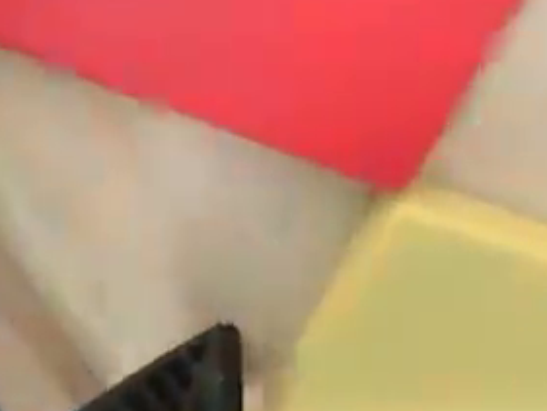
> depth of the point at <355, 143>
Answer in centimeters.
Somewhere near 10.6 centimeters.
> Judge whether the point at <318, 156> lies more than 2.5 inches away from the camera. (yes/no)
yes
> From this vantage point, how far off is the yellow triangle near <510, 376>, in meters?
Around 0.124 meters.
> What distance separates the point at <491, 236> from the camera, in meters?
Maybe 0.112 meters.
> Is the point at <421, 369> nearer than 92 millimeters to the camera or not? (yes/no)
no
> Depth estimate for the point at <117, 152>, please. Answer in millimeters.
That's 113 millimeters.
